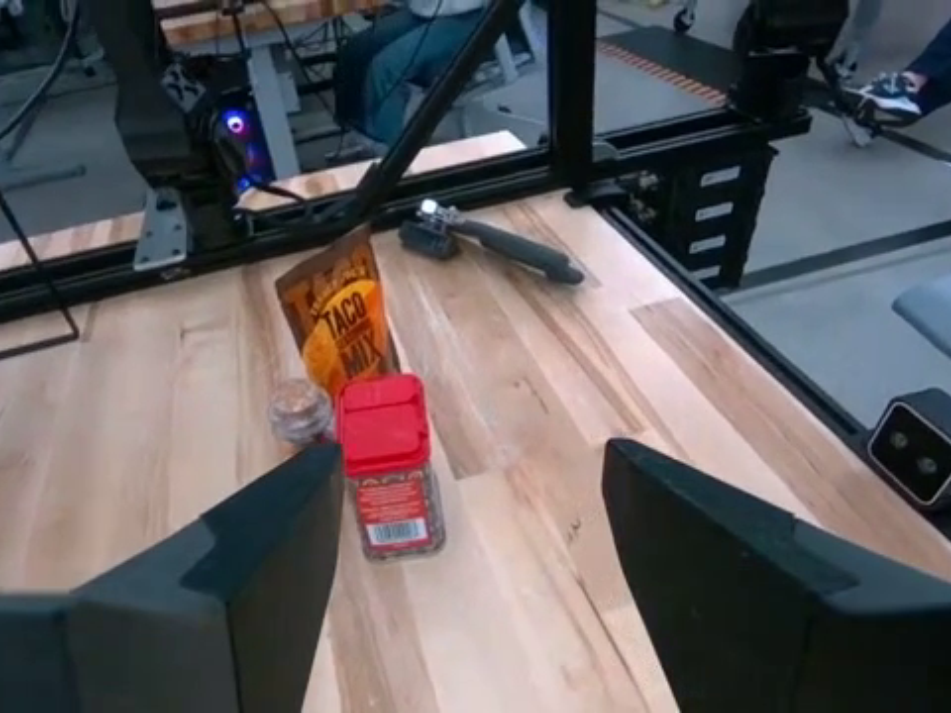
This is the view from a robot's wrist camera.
Q: camera fixed. does the small jar at x=298, y=414 move left or right to get centred horizontally?
A: right
Q: Based on the image, should the gripper go left or right to approach the red paprika tin at x=383, y=414?
A: left
